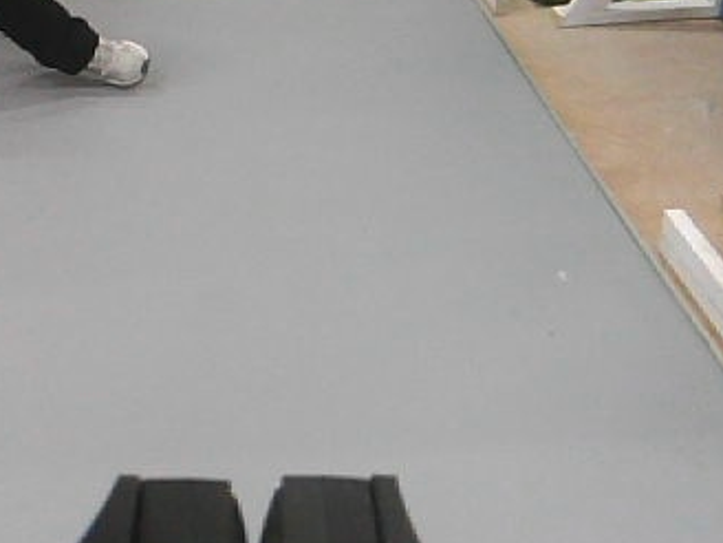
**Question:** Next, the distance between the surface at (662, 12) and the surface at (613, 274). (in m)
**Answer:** 1.30

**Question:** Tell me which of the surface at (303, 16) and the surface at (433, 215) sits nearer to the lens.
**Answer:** surface at (433, 215)

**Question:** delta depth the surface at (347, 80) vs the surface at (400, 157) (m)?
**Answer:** 0.39

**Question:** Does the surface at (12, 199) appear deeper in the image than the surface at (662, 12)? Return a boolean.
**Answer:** False

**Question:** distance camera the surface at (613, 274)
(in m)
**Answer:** 1.89

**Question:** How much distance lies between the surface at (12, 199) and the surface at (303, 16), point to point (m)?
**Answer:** 1.24

